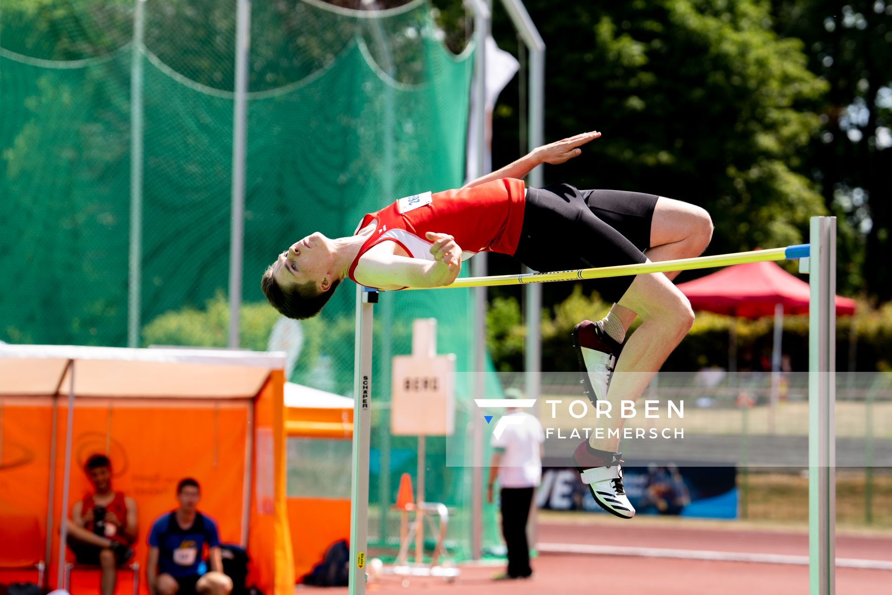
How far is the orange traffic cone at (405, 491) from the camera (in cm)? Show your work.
Endpoints: (409, 473), (403, 510)
True size ≈ 33.9 cm
Apparent size = √((409 − 403)² + (510 − 473)²) = 37 px
Focal length ≈ 2170 px
Distance = focal length × true size / apparent size = 2170 × 33.9 / 37 = 1988.2 cm
